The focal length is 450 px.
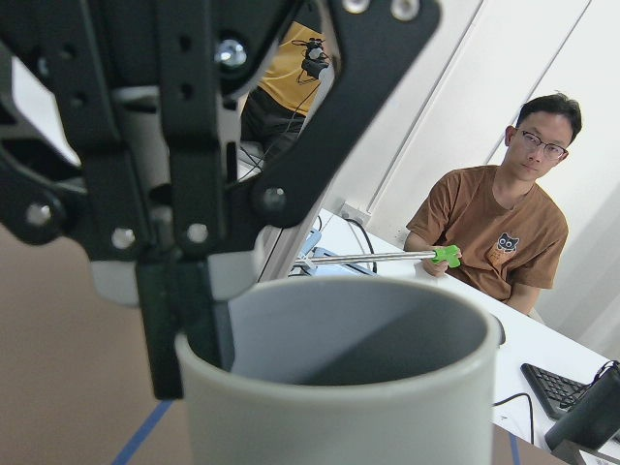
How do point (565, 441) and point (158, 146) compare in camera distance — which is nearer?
point (158, 146)

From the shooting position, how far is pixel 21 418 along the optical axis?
0.361m

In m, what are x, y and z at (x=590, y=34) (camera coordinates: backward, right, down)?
(-2.039, 1.278, -0.900)

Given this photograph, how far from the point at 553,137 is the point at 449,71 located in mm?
1035

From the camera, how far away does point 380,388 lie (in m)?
0.096

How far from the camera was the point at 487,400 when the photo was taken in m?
0.114

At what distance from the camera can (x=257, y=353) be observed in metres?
0.162

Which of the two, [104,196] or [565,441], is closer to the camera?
[104,196]

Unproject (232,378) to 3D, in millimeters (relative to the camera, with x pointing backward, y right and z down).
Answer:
(-103, -18, 34)

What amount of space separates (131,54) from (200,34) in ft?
0.060

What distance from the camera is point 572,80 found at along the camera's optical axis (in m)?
2.118

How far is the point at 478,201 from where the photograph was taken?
1503 mm

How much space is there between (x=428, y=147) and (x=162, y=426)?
2202 millimetres

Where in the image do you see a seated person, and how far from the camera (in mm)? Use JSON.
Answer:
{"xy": [500, 232], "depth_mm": 1494}

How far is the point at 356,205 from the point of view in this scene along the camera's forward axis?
2581mm

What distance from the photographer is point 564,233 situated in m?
1.464

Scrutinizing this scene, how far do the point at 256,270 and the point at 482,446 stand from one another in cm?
7.3

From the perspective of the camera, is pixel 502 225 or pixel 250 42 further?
pixel 502 225
